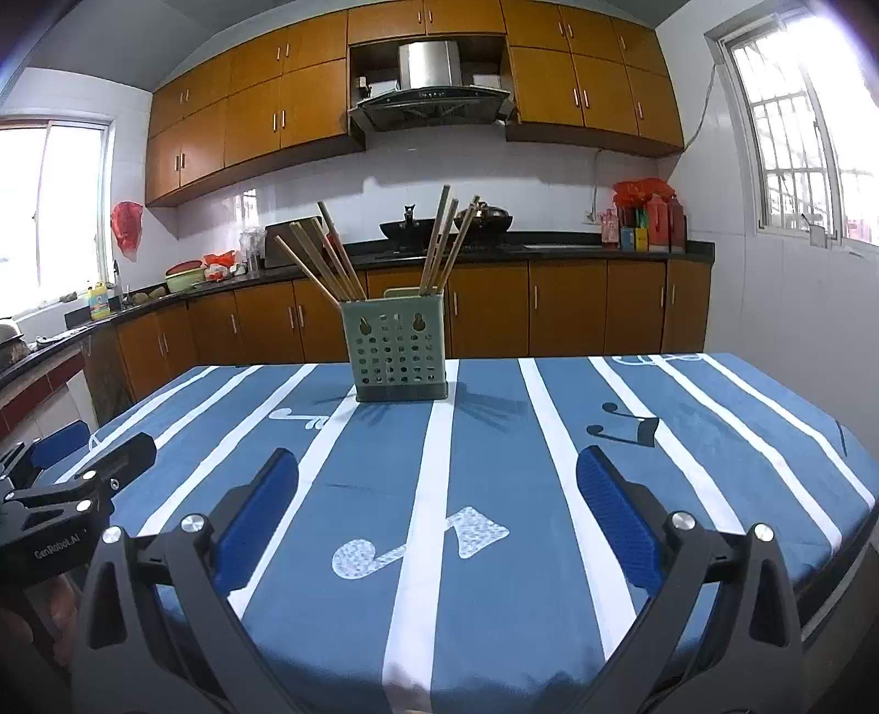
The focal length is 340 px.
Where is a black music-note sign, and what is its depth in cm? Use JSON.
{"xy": [645, 437], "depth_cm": 32.5}
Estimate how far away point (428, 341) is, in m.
0.432
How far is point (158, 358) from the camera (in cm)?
133.0
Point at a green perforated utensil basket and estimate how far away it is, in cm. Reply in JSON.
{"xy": [395, 335], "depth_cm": 43.0}
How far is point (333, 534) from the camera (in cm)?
23.7
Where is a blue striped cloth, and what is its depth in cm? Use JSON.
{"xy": [438, 566], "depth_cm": 20.8}
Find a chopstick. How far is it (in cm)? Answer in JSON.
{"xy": [361, 296], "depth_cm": 41.3}
